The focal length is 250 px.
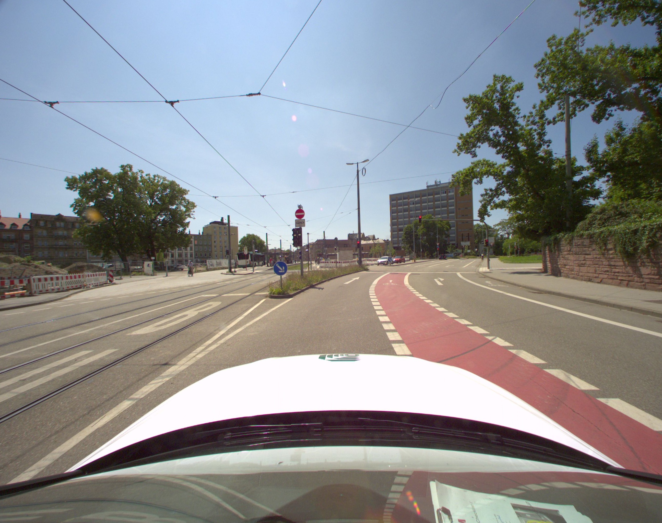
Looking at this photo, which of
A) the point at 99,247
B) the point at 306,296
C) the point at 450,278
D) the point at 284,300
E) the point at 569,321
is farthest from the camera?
the point at 99,247

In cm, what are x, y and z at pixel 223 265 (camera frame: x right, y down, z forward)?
(-2343, 116, 5180)

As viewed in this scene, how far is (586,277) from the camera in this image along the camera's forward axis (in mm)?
12297

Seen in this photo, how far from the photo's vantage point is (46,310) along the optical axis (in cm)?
914

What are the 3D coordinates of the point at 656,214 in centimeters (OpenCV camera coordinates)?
(1193, -167, 922)

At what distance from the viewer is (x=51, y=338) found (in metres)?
5.15

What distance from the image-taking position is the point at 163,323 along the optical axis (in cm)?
622

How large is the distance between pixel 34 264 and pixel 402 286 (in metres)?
39.6

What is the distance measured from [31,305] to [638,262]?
80.4ft

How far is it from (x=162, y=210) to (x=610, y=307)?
221 feet

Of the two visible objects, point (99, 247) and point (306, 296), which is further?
point (99, 247)

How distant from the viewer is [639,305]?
703 cm

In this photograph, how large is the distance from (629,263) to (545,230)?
13.7 m

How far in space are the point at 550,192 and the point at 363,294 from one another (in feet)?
55.2

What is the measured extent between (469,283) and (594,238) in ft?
18.4

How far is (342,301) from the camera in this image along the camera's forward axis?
28.5 ft

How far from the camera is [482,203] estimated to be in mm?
21214

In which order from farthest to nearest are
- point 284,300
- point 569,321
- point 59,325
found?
point 284,300
point 59,325
point 569,321

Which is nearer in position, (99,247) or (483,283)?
(483,283)

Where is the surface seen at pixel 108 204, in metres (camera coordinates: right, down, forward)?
(-40.03, -9.70, 43.61)

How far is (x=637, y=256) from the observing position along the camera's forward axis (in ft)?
31.0

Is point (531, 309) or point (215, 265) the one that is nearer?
point (531, 309)

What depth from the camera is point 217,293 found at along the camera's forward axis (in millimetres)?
12048
